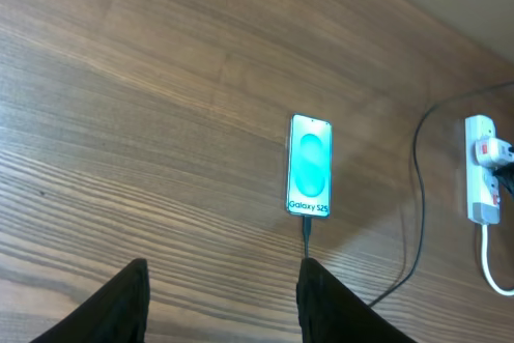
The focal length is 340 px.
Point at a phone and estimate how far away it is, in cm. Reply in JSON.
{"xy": [310, 146], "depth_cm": 49.2}
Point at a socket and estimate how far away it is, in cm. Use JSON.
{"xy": [480, 126], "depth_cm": 63.3}
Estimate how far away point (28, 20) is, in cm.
38.2
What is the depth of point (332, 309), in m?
0.069
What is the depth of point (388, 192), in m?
0.543
